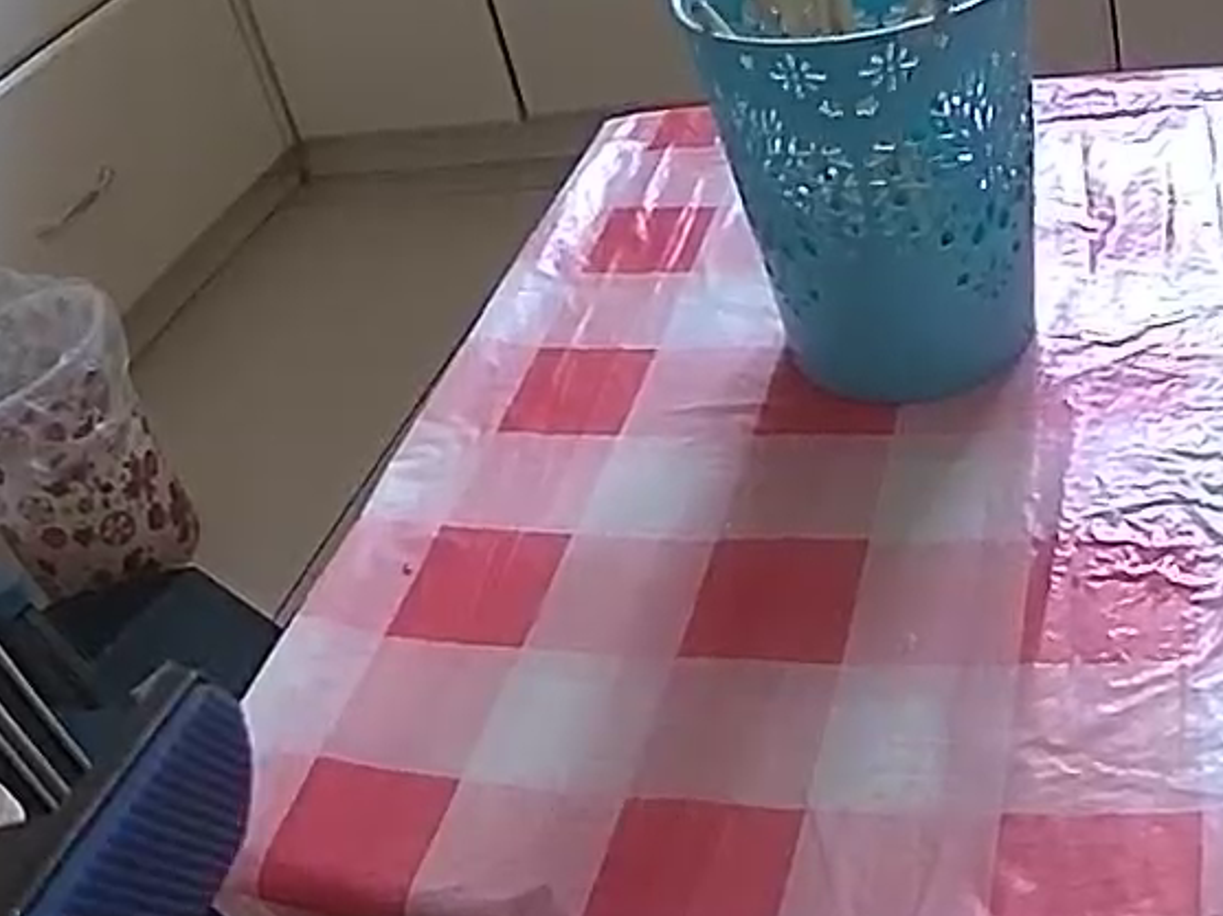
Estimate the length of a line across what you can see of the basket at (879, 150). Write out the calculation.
Real span ≈ 10.8 cm
Opposite edges: (741, 199), (1031, 112)
Span in the image = √((1031 − 741)² + (199 − 112)²) = 303 px
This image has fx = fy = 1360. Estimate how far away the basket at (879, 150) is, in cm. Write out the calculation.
Distance from the camera = focal length × real span / span in the image = 1360 × 10.8 / 303 = 48.5 cm
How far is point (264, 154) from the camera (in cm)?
176.9
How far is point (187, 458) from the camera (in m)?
1.37
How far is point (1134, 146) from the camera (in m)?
0.65
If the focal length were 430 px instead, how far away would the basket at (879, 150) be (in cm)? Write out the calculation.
Distance from the camera = focal length × real span / span in the image = 430 × 10.8 / 303 = 15.3 cm
